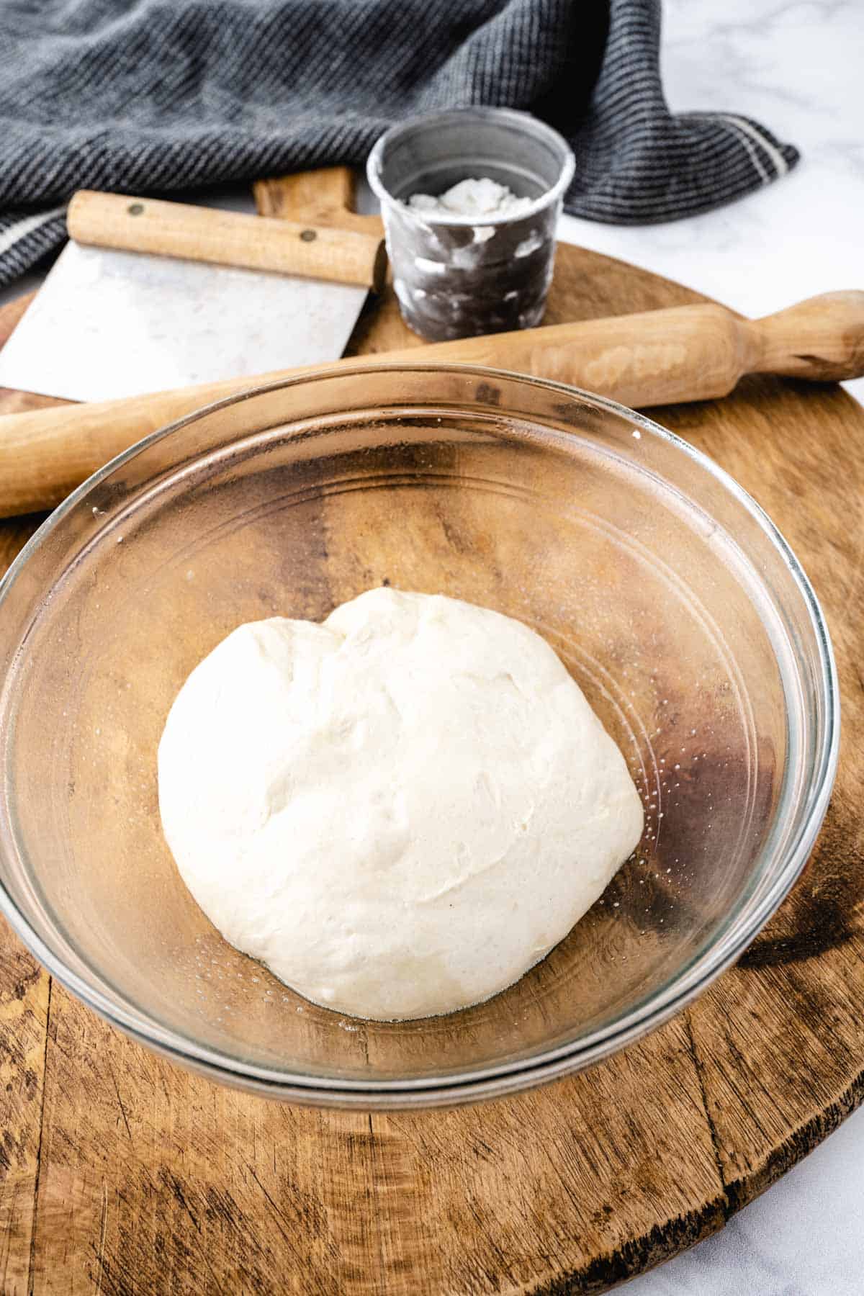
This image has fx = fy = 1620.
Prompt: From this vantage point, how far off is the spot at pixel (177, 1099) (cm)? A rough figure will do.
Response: 53

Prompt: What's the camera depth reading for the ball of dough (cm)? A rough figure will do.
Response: 54

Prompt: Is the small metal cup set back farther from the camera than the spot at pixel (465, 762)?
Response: Yes.

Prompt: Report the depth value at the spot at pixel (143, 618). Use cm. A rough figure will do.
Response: 61

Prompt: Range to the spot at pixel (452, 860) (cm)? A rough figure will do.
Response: 54

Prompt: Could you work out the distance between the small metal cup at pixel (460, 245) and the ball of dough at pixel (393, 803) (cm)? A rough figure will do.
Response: 24

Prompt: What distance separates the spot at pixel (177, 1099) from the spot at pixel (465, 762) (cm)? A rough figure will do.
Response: 15

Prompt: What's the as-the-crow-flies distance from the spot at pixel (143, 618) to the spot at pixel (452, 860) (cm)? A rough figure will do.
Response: 16

